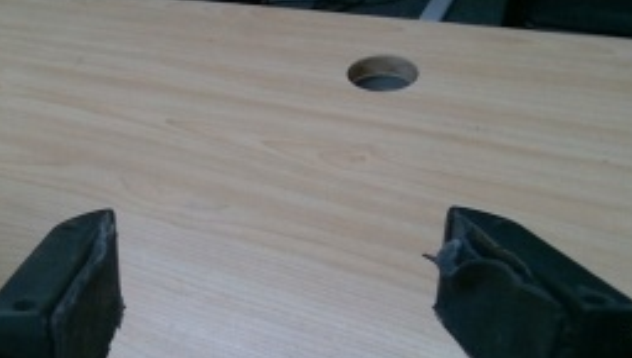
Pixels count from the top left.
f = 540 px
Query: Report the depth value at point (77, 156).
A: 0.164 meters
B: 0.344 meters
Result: B
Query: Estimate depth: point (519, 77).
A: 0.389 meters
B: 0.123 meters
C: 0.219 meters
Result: A
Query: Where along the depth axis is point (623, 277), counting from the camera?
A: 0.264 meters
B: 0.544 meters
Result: A
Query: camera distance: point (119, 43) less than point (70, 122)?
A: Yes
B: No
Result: B
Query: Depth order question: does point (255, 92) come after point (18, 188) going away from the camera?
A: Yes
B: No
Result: A
